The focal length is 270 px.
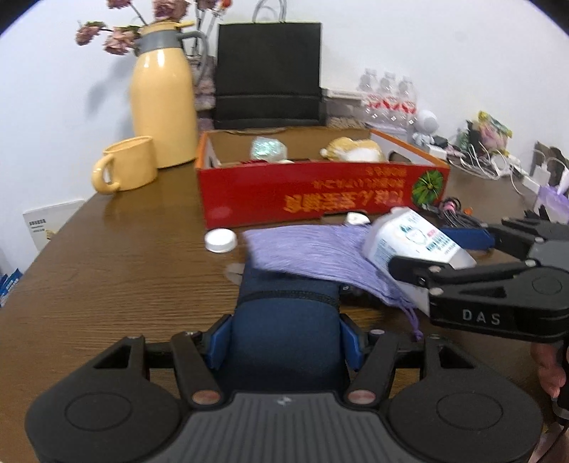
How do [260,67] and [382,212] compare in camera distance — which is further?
[260,67]

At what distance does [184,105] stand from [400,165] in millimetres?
408

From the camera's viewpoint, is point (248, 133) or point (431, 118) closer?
point (248, 133)

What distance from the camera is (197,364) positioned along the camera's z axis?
0.08 m

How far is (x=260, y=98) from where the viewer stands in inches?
21.62

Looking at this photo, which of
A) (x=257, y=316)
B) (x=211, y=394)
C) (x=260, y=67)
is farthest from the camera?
(x=260, y=67)

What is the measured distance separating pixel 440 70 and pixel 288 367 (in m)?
0.97

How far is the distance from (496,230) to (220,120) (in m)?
0.61

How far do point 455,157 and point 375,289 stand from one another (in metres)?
0.77

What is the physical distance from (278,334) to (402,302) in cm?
10.6

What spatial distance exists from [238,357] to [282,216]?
0.20 meters

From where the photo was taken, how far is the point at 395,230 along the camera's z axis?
0.574ft

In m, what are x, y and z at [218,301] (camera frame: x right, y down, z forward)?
(-0.052, 0.035, 0.203)

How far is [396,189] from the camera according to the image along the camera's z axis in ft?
0.98

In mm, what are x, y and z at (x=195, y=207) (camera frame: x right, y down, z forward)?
(-117, -64, 330)

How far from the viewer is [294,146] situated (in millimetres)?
462

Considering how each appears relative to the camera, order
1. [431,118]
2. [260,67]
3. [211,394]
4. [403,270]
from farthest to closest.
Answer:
[431,118]
[260,67]
[403,270]
[211,394]

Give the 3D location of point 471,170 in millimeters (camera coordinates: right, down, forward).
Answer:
(528, -244, 584)

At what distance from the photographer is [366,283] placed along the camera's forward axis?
174 millimetres

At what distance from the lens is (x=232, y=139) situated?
427 millimetres

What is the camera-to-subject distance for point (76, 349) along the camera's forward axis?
152mm

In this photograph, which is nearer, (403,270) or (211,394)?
(211,394)

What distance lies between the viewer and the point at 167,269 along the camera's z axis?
23.3 centimetres
